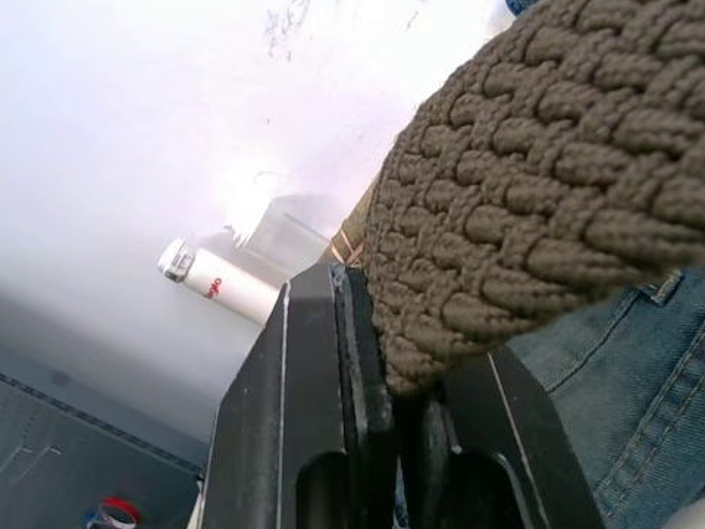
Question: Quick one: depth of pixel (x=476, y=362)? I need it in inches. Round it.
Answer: 3in.

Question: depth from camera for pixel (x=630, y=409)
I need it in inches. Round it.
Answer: 9in.

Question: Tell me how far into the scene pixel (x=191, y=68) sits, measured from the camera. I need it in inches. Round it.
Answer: 29in.

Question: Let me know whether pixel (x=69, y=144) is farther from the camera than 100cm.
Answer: No.

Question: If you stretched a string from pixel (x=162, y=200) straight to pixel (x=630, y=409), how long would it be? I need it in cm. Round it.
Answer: 77cm.

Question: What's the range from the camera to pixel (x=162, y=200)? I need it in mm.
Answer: 862mm.

